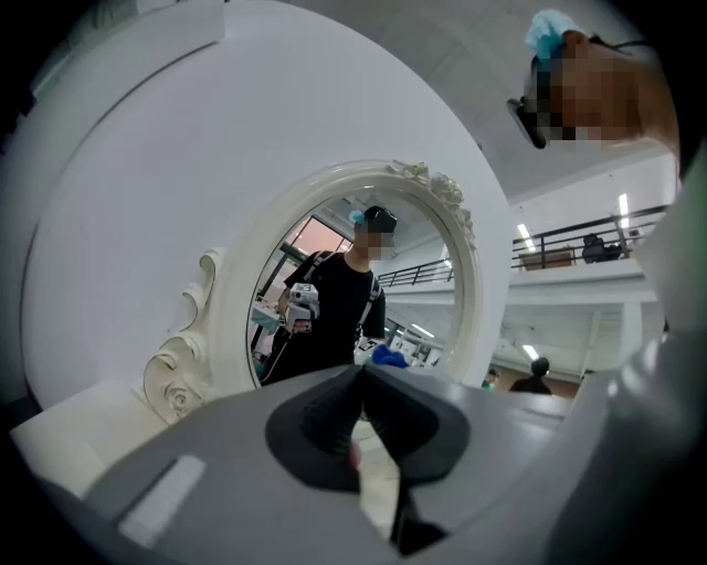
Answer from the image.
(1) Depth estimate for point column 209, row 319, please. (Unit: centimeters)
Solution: around 18.7cm
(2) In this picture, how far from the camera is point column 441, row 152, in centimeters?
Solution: around 44.2cm
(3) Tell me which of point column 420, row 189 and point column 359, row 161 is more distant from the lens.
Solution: point column 420, row 189
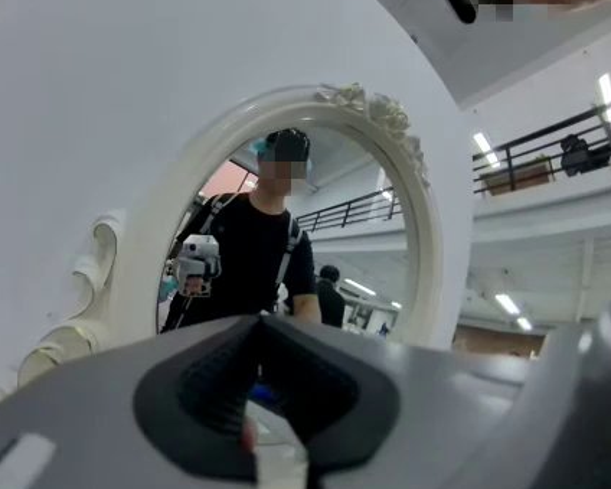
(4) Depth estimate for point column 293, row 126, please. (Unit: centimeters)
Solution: around 31.1cm
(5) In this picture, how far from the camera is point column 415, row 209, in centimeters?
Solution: around 45.2cm
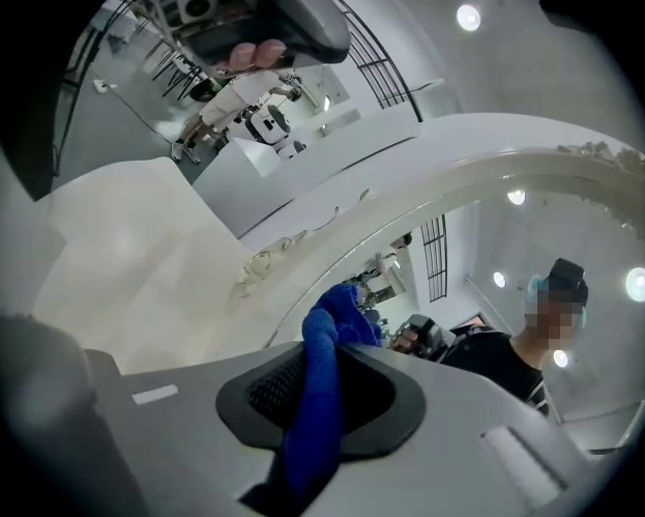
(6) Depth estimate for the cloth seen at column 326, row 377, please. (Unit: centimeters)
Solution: around 7.8cm
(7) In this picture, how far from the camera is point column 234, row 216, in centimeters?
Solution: around 115.8cm
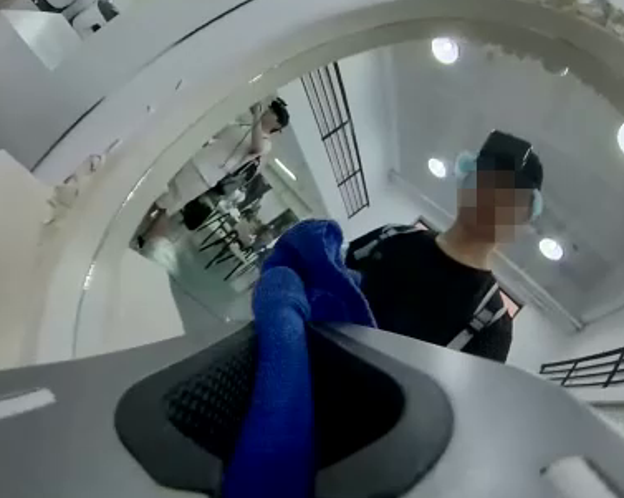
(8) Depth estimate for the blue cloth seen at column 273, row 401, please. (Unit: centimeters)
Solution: around 8.6cm
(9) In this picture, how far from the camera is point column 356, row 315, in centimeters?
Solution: around 11.7cm
